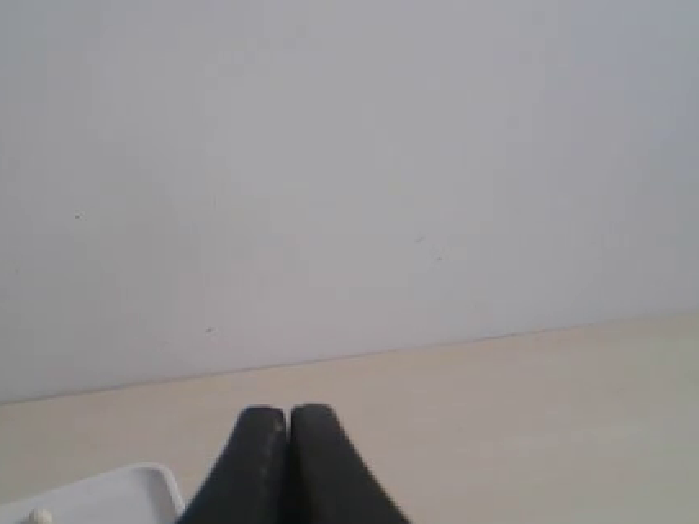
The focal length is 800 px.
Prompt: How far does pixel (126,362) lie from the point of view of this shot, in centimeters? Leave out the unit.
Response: 71.4

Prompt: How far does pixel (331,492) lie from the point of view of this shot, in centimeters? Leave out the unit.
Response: 9.1

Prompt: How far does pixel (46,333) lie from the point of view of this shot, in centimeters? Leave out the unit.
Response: 69.8

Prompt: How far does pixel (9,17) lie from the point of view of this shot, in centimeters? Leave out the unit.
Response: 59.7

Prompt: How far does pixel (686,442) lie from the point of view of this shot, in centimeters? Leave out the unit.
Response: 55.0

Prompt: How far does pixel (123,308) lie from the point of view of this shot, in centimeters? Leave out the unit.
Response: 69.4

